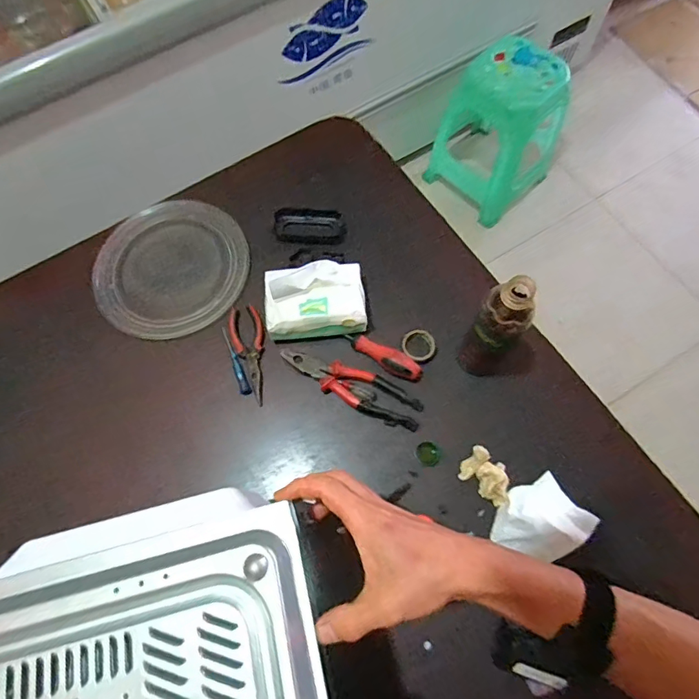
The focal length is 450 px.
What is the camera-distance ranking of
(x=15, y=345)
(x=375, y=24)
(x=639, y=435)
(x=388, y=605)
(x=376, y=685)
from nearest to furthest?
1. (x=388, y=605)
2. (x=376, y=685)
3. (x=15, y=345)
4. (x=375, y=24)
5. (x=639, y=435)

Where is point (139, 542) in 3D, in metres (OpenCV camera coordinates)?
(-0.178, 0.163, 0.383)

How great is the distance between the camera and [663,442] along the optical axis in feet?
4.891

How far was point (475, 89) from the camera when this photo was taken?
1.361 meters

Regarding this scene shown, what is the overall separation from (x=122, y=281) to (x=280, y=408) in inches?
13.56

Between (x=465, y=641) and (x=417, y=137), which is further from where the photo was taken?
(x=417, y=137)

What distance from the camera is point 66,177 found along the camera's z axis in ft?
4.203

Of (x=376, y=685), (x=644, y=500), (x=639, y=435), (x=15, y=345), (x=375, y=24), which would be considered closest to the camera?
(x=376, y=685)

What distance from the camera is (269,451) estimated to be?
0.632 metres

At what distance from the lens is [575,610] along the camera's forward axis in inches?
12.42

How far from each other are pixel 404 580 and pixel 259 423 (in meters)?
0.363

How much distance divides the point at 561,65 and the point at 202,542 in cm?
151.1

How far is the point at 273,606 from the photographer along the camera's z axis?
33.5 cm

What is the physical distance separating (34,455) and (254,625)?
1.563ft

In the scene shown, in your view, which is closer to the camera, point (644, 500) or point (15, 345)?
point (644, 500)

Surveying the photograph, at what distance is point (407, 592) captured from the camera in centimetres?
32.1

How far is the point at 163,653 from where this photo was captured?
1.076 feet

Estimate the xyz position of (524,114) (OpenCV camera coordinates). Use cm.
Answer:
(51.4, -68.8, 132.9)

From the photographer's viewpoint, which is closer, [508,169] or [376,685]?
[376,685]

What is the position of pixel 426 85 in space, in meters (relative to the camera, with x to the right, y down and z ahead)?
(0.250, -0.863, 1.483)

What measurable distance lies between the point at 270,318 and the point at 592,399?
467 mm

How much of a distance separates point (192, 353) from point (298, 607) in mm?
433

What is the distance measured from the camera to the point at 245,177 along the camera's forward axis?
2.600ft
